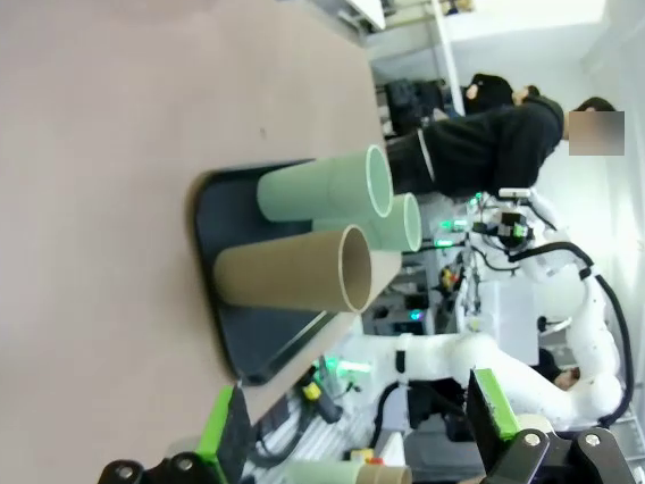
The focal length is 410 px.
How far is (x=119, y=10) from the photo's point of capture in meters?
0.34

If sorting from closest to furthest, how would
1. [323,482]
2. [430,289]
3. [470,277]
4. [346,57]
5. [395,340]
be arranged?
[323,482]
[346,57]
[395,340]
[430,289]
[470,277]

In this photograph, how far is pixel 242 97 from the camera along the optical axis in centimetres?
52.3

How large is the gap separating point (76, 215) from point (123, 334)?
11.1 centimetres

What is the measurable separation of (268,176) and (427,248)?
5.984 ft

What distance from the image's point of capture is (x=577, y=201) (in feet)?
13.68

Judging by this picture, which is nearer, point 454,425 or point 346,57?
point 346,57

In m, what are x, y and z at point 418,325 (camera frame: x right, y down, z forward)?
(0.757, 0.661, 3.188)

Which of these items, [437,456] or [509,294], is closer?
[509,294]

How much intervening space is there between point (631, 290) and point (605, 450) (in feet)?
15.27

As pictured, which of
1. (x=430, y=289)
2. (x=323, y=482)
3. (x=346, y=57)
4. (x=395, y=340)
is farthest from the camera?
(x=430, y=289)

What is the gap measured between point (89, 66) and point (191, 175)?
16.3 cm

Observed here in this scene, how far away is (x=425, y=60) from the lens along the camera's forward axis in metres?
3.66

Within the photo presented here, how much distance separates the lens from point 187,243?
420 millimetres

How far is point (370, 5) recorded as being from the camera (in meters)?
1.16

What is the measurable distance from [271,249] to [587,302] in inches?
34.49

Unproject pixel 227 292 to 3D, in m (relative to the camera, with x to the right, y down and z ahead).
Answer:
(-0.102, 0.054, 0.438)

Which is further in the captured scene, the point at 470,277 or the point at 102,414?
the point at 470,277

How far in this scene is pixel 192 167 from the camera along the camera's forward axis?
0.43 meters

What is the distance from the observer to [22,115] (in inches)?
9.94

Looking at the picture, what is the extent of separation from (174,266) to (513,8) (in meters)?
3.99

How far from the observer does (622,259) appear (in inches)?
145.84

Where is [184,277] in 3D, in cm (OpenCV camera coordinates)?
(-14.1, 3.7, 41.0)
